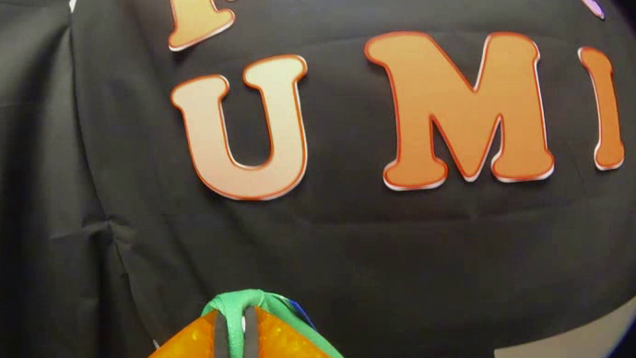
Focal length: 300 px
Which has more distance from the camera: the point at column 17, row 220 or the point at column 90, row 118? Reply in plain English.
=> Between the point at column 90, row 118 and the point at column 17, row 220, the object deeper in the scene is the point at column 90, row 118.
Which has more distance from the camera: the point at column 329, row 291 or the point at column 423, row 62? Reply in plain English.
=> Between the point at column 423, row 62 and the point at column 329, row 291, the object deeper in the scene is the point at column 329, row 291.
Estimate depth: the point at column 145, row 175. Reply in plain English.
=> Judging by eye, the point at column 145, row 175 is 676 mm from the camera.
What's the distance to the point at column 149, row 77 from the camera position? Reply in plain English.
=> Along the camera's viewing axis, the point at column 149, row 77 is 630 mm out.
